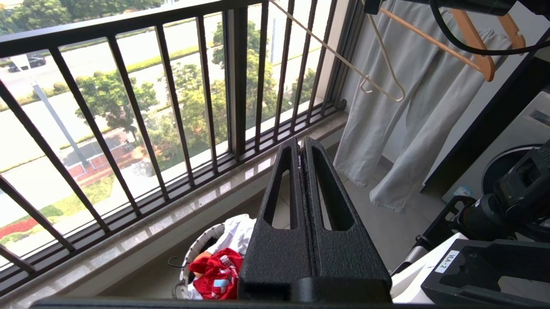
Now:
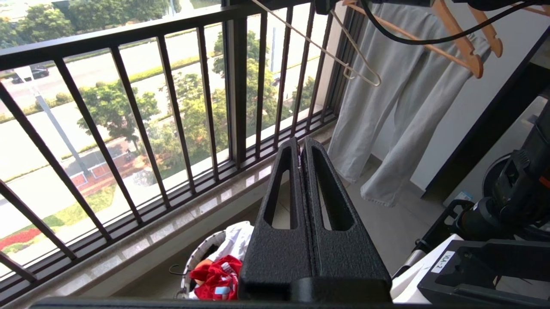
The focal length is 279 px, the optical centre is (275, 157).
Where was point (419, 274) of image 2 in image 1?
[421, 273]
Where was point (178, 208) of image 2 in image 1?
[177, 200]
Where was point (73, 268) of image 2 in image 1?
[71, 260]
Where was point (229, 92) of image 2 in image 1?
[229, 83]
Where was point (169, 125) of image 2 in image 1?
[168, 116]
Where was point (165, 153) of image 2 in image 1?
[163, 144]
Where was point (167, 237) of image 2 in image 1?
[166, 230]
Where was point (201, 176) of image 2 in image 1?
[200, 168]
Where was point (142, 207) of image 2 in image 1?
[141, 199]
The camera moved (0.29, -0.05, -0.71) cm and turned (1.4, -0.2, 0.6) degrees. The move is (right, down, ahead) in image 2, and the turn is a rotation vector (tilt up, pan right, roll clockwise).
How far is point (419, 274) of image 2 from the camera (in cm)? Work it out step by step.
In image 1: (421, 273)
Lens distortion: small
Without the rotation = (421, 273) rotated by (-1.4, 0.2, -0.6) degrees = (425, 280)
Disparity in x = 425 - 419 = 6 px, too small to triangulate
Depth ≈ 35.0 cm
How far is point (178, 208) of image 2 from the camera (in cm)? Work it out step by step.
In image 1: (177, 200)
Lens distortion: small
Without the rotation = (177, 200) rotated by (-1.4, 0.2, -0.6) degrees = (178, 208)
Disparity in x = 178 - 178 = 0 px, too small to triangulate
Depth ≈ 131.5 cm
